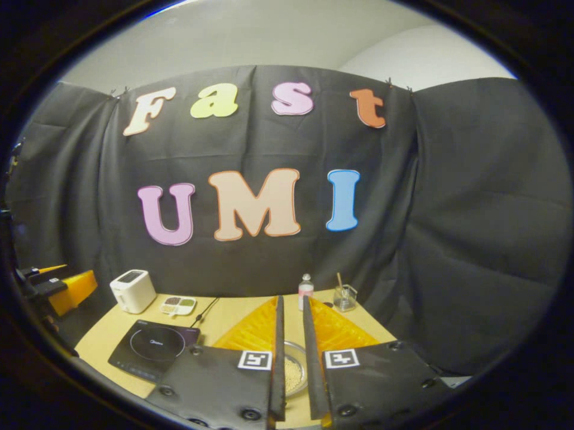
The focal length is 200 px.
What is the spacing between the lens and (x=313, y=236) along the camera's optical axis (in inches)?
34.60

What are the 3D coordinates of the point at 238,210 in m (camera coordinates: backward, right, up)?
(-0.782, -0.203, 0.022)

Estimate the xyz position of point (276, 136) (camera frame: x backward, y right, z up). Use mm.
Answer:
(-812, -48, 409)

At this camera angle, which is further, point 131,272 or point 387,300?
point 387,300

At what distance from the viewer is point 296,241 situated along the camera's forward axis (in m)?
0.863

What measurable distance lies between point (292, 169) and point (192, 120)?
53.5 centimetres

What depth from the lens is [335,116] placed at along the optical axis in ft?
2.800

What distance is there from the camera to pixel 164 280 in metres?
0.709

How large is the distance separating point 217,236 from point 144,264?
39.1 cm

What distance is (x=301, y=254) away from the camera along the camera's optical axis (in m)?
0.870

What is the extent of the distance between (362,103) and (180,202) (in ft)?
3.670

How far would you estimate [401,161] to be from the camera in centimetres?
89.6

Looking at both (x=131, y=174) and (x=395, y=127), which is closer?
(x=131, y=174)

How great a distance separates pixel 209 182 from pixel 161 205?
0.785ft

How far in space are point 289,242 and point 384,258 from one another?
1.837 feet

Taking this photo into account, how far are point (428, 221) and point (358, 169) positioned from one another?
1.616 feet

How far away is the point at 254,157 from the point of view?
794 millimetres

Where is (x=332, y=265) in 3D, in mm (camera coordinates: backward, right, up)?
(-901, 224, -283)

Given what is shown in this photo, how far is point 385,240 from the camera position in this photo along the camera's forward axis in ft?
3.138

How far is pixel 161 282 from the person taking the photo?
0.703 meters

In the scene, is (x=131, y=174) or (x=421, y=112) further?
(x=421, y=112)
